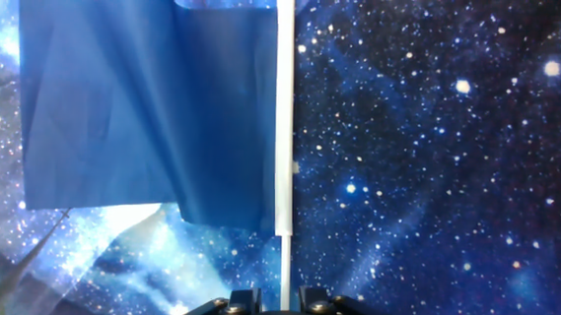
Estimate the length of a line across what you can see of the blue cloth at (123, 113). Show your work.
Actual size ≈ 15.8 cm
Edges: (22, 112), (274, 116)
Size in pixels = √((274 - 22)² + (116 - 112)²) = 252 px
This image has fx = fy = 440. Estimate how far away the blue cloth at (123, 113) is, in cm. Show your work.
Depth = focal length × actual size / size in pixels = 440 × 15.8 / 252 = 27.6 cm
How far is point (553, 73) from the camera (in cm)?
26.6
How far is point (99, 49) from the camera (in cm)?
27.7
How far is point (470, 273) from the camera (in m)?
0.265
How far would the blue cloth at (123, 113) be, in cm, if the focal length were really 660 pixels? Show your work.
Depth = focal length × actual size / size in pixels = 660 × 15.8 / 252 = 41.4 cm
